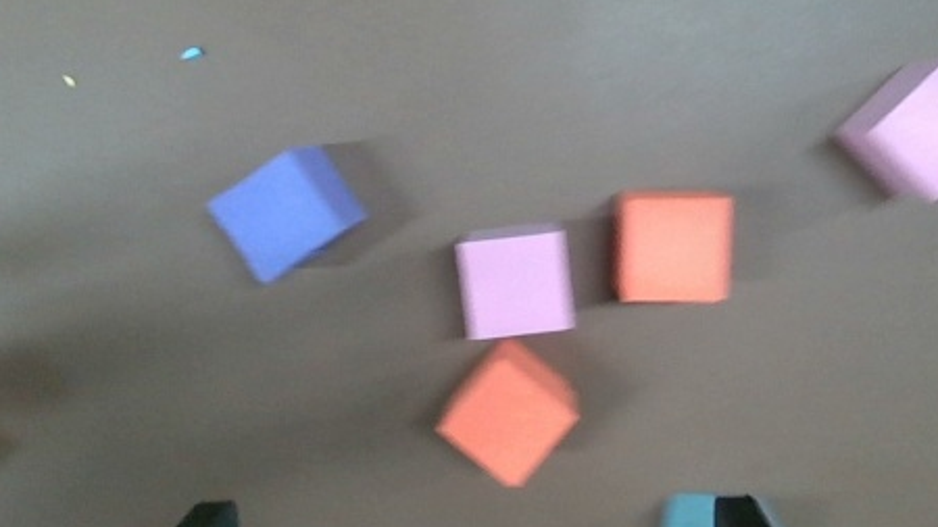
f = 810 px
Question: In the image, which direction should the orange block @ (515, 405) be nudged to increase its distance from the pink foam cube @ (936, 119), left or right?
[a] right
[b] left
Answer: [b] left

Question: With zero at the image's left edge, would a horizontal ruler reading at the purple block @ (511, 269) exceed one at the pink foam cube @ (936, 119)?
[a] yes
[b] no
Answer: [b] no

